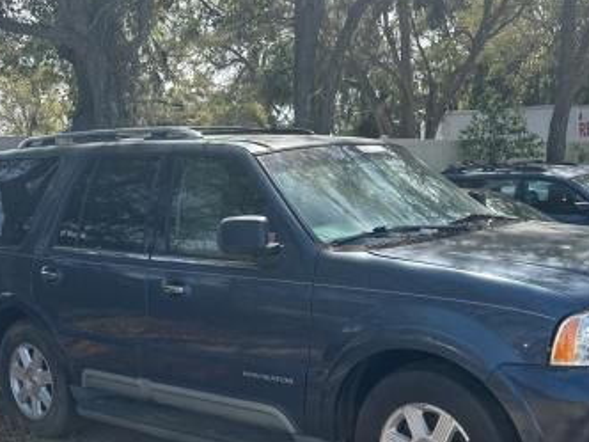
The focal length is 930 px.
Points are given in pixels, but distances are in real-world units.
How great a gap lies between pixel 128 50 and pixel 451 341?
10784 millimetres

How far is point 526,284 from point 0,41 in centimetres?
1651

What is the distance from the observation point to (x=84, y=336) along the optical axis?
5674mm

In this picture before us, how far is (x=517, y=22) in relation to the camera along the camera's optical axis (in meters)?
26.0

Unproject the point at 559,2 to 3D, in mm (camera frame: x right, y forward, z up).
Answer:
(6526, 22734, 5388)

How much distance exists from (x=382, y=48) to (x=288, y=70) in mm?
3365

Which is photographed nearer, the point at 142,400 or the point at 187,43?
the point at 142,400

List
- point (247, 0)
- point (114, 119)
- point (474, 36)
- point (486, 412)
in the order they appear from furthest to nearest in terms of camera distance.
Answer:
point (474, 36) → point (247, 0) → point (114, 119) → point (486, 412)

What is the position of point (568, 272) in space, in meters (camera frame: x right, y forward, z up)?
(1.23, 4.09, -0.23)

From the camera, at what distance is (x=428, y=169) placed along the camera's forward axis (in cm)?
586

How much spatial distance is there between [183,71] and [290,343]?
2379 centimetres

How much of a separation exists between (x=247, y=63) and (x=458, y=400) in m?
21.2

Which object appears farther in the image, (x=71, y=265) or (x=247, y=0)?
(x=247, y=0)

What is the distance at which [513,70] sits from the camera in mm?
30028

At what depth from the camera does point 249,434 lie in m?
4.80

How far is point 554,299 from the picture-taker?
3835mm

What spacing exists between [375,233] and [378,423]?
1007 mm

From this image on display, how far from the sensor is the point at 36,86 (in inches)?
1041

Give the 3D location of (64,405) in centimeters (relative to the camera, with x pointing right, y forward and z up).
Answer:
(-142, 594, -115)

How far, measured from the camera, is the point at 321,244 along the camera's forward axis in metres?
4.57

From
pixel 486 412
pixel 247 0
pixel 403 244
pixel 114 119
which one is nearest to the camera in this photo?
pixel 486 412

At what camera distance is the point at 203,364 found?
4947 millimetres

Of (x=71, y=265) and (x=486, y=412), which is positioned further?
(x=71, y=265)
